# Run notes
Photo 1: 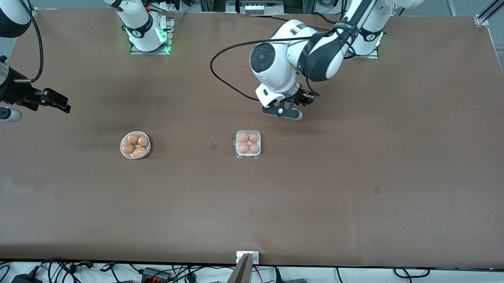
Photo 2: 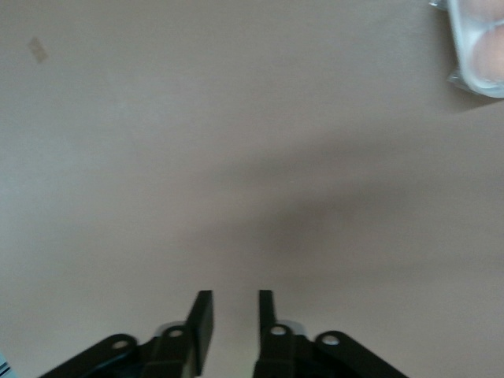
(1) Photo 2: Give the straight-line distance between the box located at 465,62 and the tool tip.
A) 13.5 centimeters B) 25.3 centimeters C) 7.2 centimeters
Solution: B
